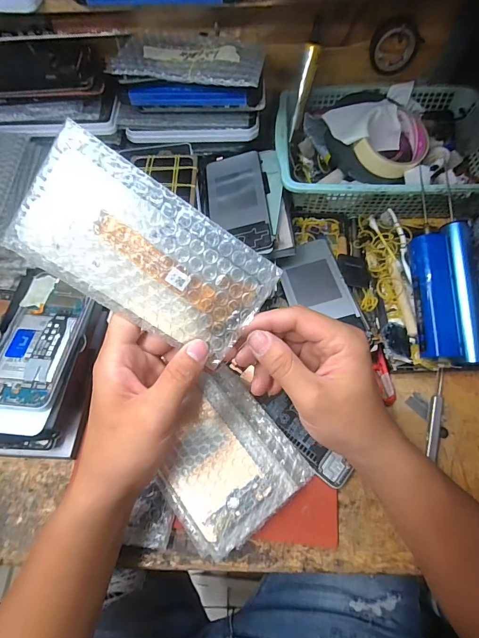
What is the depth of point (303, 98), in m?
0.450
